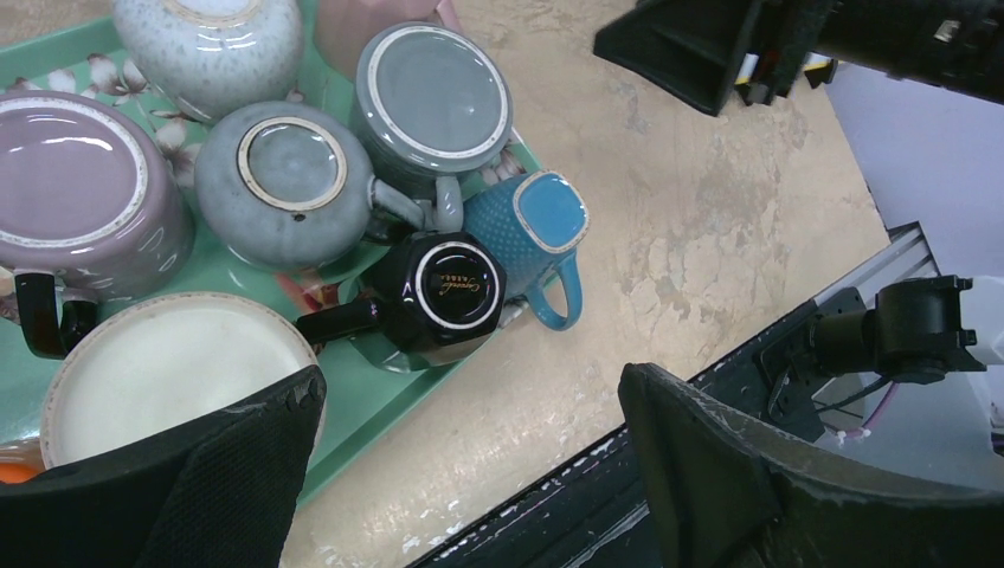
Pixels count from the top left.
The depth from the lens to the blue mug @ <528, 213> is 303 mm.
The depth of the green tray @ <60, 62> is 301 mm.
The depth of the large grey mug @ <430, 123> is 310 mm.
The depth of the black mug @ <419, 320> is 255 mm.
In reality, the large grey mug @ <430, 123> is 96 mm wide.
